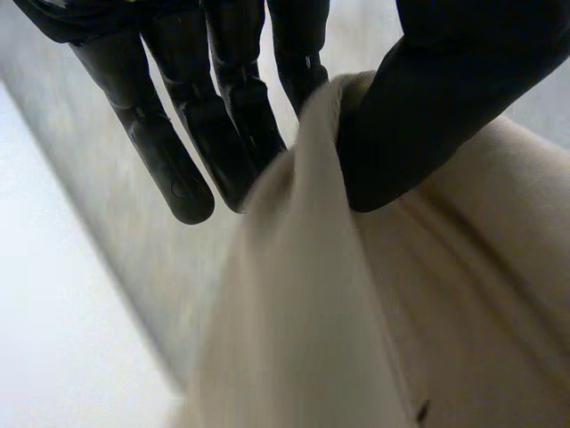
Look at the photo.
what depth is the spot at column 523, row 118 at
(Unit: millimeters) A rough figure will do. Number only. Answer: 534
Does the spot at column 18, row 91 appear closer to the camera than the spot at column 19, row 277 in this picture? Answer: no
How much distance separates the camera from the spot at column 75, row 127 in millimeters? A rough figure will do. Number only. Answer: 651
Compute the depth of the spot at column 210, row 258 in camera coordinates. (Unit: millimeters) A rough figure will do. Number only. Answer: 549
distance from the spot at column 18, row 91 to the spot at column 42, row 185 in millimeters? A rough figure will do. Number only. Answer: 247
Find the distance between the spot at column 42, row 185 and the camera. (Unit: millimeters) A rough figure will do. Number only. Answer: 593
